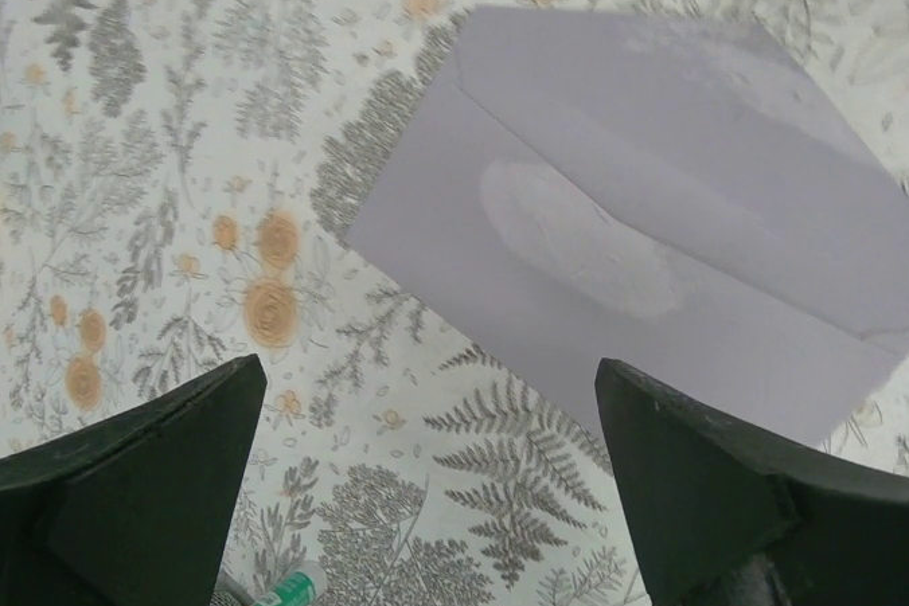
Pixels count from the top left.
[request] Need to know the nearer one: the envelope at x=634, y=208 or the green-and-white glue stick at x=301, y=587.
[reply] envelope
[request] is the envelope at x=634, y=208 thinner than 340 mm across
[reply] yes
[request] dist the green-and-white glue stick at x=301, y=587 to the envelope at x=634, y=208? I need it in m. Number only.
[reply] 0.258
